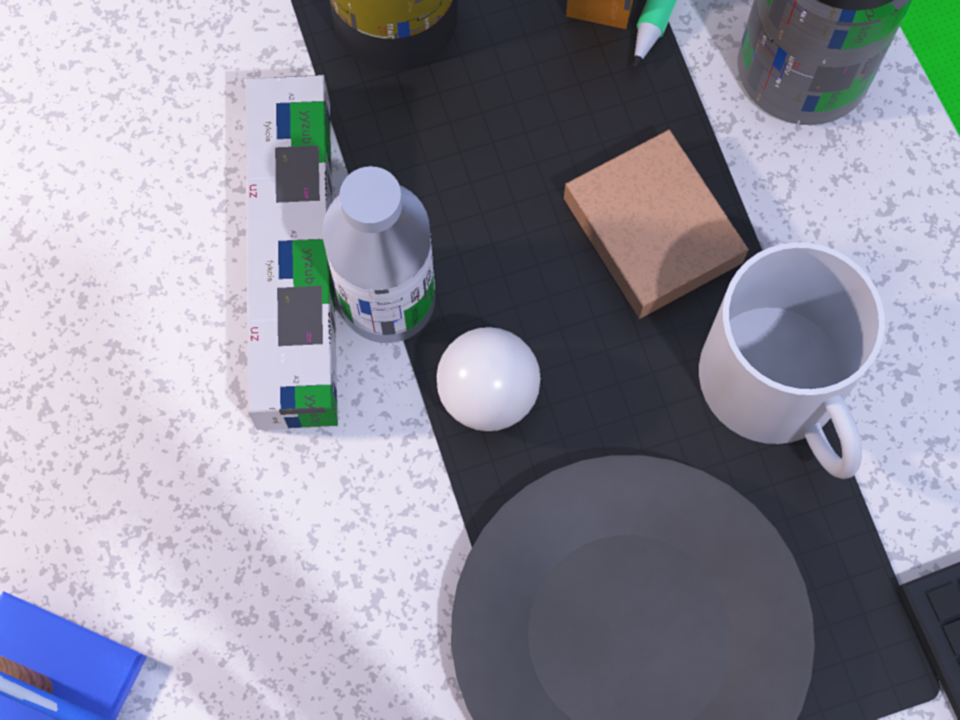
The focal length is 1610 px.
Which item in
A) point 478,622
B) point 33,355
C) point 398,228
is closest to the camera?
point 398,228

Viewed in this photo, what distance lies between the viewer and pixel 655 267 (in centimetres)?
91.0

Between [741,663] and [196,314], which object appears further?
[196,314]

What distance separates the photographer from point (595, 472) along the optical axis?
88.1cm

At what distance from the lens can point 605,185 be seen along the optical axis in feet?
3.037

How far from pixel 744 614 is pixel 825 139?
29.1cm

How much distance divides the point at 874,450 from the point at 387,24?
1.199 feet

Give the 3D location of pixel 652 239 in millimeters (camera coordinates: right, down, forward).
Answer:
(98, -68, 916)

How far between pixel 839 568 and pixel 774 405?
11.0 centimetres

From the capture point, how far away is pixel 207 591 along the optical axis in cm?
88.0

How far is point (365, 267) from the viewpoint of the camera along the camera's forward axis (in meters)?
0.818

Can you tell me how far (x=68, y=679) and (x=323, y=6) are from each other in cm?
42.6

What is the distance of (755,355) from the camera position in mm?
915

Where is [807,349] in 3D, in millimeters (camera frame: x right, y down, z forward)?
(186, -6, 916)

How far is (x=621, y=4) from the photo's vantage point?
0.956 meters

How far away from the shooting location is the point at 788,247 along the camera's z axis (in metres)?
0.835

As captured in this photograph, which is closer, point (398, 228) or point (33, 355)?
point (398, 228)
